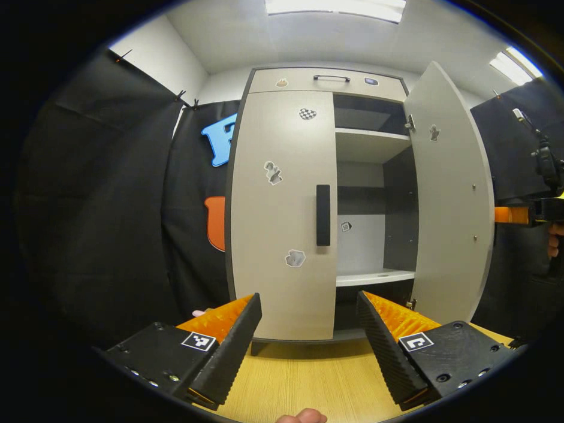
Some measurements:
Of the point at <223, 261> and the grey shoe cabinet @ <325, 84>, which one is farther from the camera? point at <223, 261>
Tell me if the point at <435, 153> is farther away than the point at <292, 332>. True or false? false
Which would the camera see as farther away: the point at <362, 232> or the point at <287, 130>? point at <362, 232>
